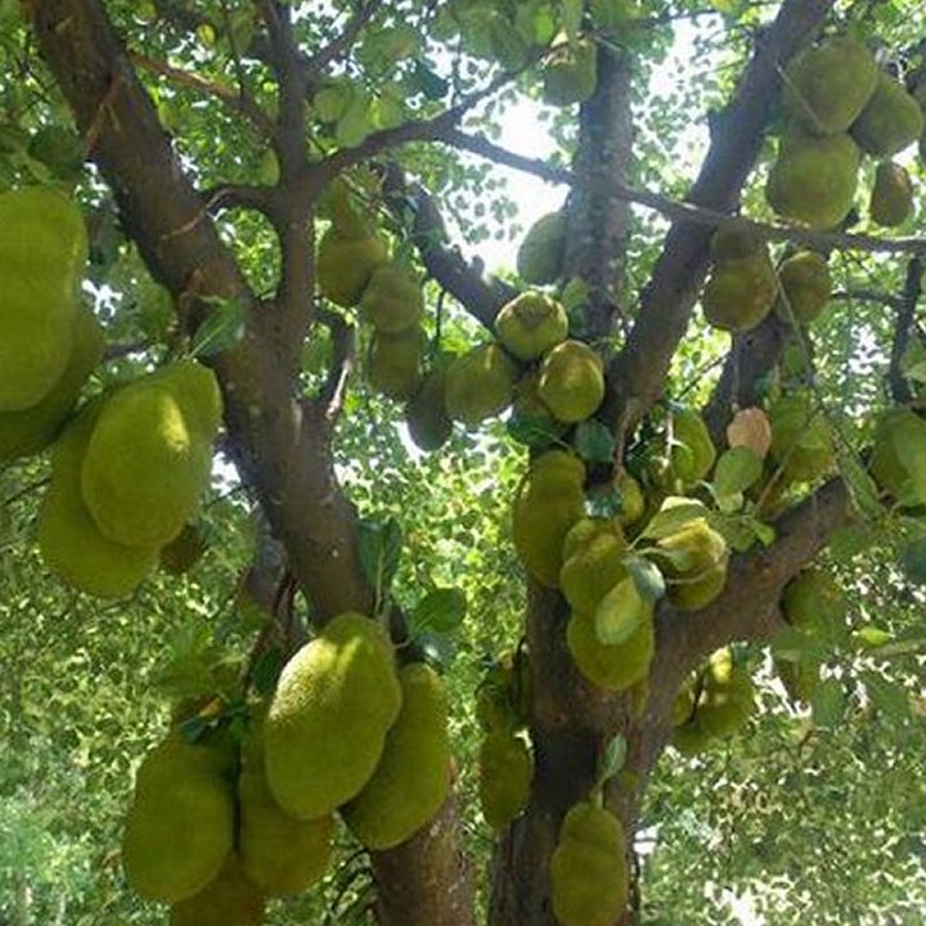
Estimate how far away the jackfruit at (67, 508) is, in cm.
120.6
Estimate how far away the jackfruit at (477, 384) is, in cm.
200.0
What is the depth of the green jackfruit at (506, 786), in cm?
188.2
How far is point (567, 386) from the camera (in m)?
1.893
